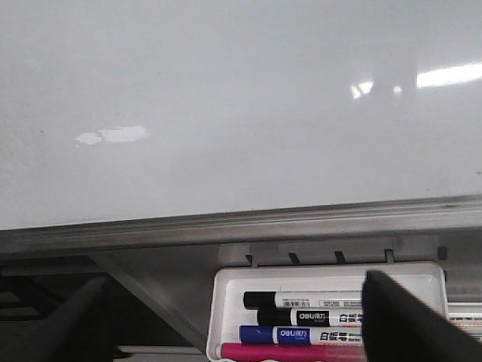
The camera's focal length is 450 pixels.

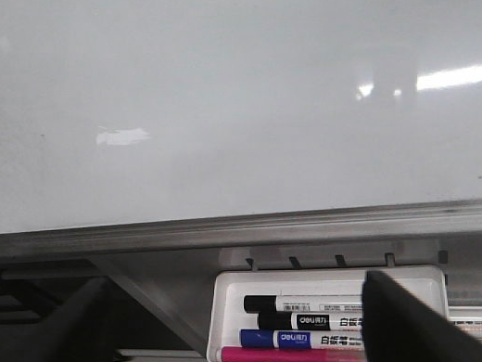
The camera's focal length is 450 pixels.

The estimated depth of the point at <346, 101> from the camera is 24.4 cm.
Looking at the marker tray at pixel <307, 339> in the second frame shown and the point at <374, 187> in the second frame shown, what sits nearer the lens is the point at <374, 187> in the second frame shown.
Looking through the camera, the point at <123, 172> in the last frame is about 29.9 cm away.
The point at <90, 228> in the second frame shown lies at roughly 31.7 cm from the camera.
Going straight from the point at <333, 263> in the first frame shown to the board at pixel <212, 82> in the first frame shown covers 20.9 cm.
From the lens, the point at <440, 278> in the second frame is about 36.0 cm away.
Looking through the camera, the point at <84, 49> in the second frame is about 28.4 cm away.
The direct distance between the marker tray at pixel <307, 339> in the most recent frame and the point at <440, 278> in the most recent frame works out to 11.7 cm.
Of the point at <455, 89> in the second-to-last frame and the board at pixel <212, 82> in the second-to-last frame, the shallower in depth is the point at <455, 89> in the second-to-last frame.
